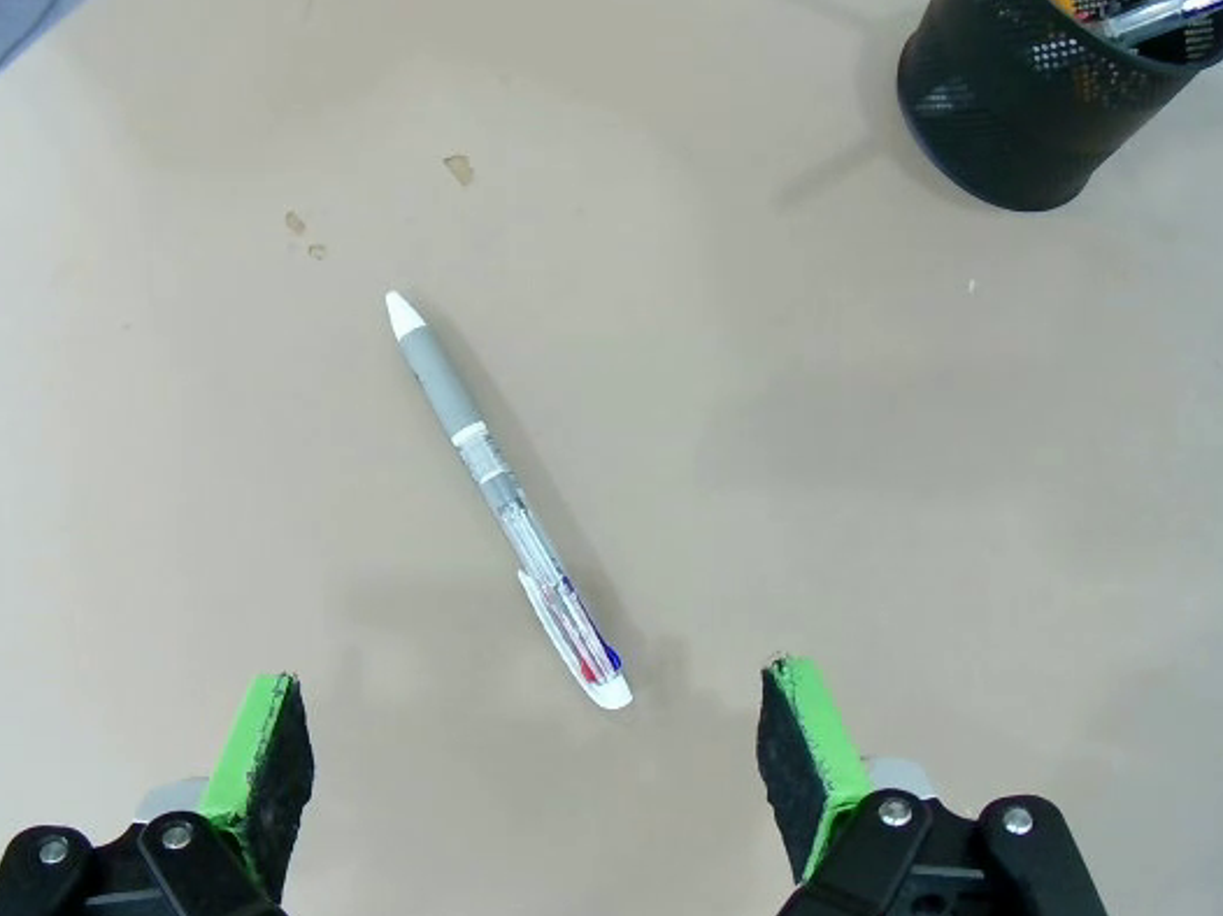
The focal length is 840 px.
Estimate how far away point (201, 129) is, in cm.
28.0
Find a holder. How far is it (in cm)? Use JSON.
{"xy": [1049, 75], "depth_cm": 16.8}
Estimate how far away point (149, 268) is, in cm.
27.7
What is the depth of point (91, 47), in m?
0.295
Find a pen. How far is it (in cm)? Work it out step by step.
Pixel: (503, 501)
Opposite edges: (386, 301), (618, 707)
Span in the image = sqrt((618 - 386)^2 + (707 - 301)^2) = 468 px
Actual span ≈ 13.9 cm
Depth = focal length * actual span / span in the image = 840 * 13.9 / 468 = 24.9 cm
